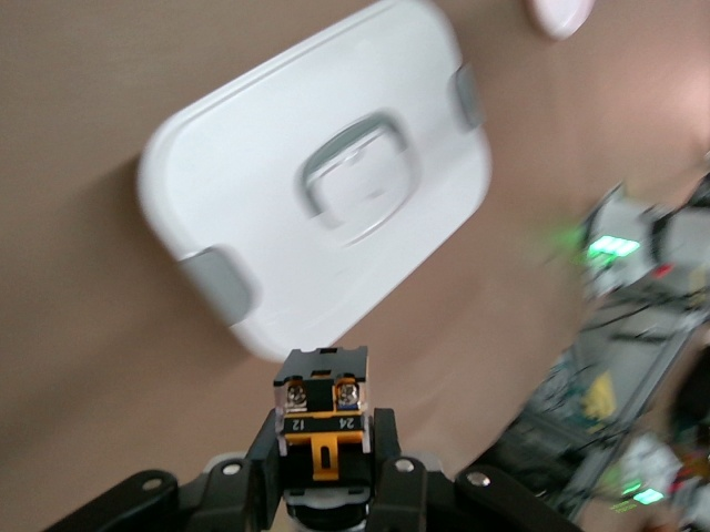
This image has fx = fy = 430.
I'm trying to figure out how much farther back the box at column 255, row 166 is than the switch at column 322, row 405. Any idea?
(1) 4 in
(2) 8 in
2
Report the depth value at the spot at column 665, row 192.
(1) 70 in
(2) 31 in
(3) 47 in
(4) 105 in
3
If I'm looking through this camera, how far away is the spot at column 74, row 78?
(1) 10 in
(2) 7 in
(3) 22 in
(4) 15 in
4
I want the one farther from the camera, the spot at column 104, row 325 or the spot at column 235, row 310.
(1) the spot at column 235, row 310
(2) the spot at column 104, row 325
2
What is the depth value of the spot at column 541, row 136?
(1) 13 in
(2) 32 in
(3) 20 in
2
